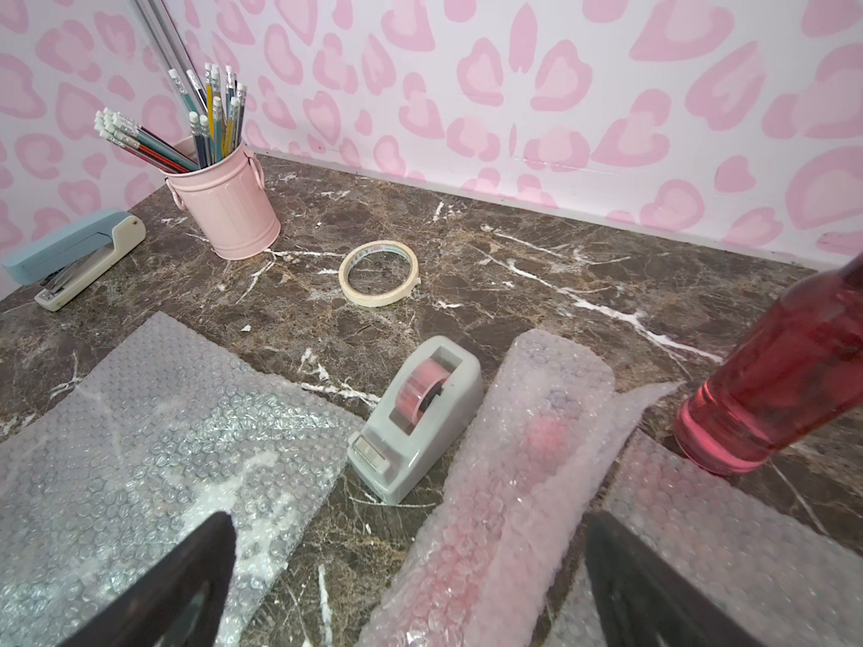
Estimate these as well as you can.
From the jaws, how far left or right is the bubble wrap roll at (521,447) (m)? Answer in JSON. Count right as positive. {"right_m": 0.068}
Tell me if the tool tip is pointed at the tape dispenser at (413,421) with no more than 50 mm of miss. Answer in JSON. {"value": false}
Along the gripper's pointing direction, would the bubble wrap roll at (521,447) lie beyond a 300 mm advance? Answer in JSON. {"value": false}
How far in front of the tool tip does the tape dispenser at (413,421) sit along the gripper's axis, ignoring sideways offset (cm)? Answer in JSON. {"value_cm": 14.5}
